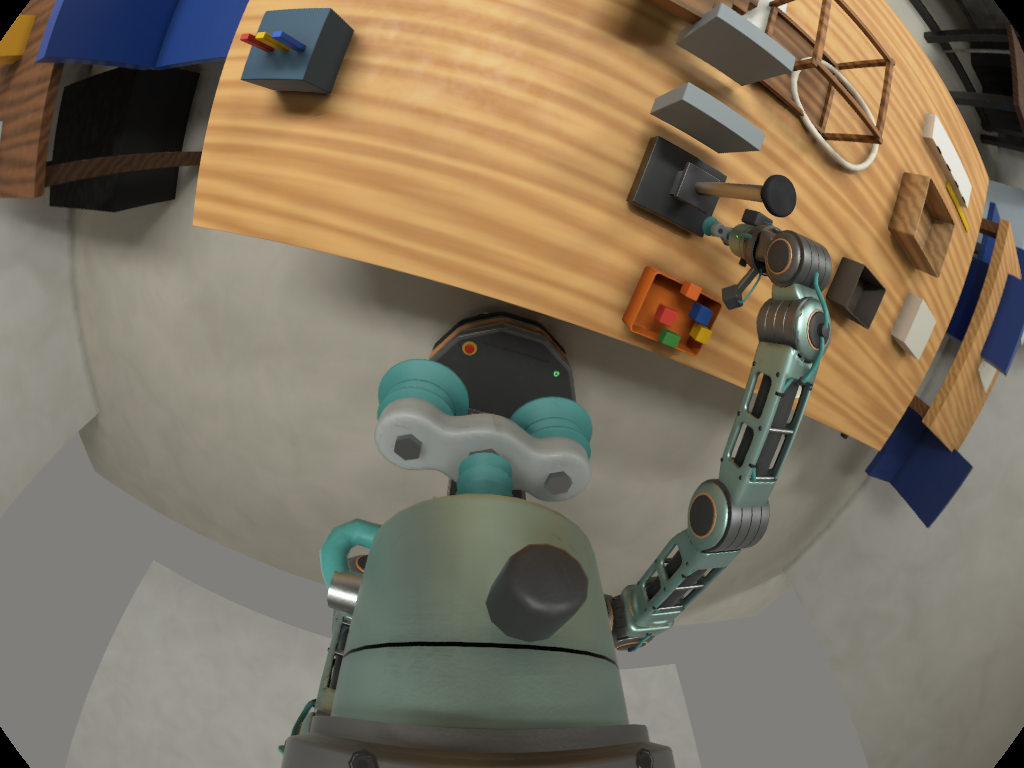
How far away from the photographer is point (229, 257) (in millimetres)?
1219

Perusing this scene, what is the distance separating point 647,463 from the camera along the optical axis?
1.83 m

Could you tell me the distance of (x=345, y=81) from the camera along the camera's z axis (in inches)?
16.11

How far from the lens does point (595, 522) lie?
2040 millimetres

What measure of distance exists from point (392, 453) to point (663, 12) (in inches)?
29.05

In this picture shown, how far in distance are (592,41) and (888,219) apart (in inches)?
31.59

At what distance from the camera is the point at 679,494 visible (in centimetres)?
196.7

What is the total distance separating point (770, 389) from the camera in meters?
0.35

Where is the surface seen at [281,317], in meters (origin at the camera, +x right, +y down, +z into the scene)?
(-0.995, -0.287, 1.374)

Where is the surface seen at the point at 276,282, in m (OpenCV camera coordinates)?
(-0.984, -0.424, 1.297)

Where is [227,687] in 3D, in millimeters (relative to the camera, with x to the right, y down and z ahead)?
(-2823, 3012, 1997)

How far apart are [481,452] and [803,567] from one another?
4.09 m

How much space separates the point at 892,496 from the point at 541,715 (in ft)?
12.31

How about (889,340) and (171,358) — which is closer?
(889,340)

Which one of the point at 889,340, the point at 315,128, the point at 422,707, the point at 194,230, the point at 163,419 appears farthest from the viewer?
the point at 163,419

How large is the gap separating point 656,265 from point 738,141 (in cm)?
26.2

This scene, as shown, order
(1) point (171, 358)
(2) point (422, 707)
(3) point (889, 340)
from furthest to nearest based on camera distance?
(1) point (171, 358)
(3) point (889, 340)
(2) point (422, 707)

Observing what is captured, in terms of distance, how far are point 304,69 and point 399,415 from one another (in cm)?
54.7

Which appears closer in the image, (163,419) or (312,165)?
(312,165)

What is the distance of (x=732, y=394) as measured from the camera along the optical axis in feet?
5.37

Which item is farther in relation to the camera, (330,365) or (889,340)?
(330,365)

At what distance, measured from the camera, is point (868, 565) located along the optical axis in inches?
71.59

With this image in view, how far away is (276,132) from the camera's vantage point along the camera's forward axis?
436 millimetres
